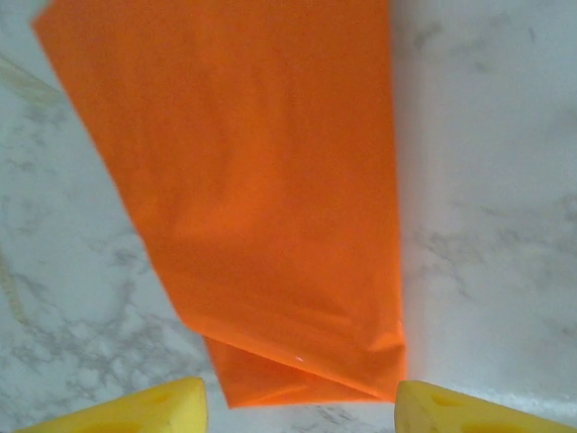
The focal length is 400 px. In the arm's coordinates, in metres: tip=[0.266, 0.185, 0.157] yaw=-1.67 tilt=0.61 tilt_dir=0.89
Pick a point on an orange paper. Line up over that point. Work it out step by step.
Orange paper: at (236, 116)
Where the gripper would land: (436, 287)
Error right in the image ≈ -0.117 m
Error up in the image ≈ 0.099 m
Image right, in the arm's axes = (cos(yaw), sin(yaw)) = (cos(-1.67), sin(-1.67)) = (-0.099, -0.995)
Image up, in the arm's axes = (-sin(yaw), cos(yaw)) = (0.995, -0.099)
Move = error right × image right + error up × image up = -0.117 × (-0.099, -0.995) + 0.099 × (0.995, -0.099) = (0.110, 0.107) m
New position = tip + move = (0.266, 0.185) + (0.110, 0.107) = (0.376, 0.292) m
Distance to move = √(0.110² + 0.107²) = 0.153 m
Already lined up (within 0.02 m)? 0.153 ≥ 0.02, so no
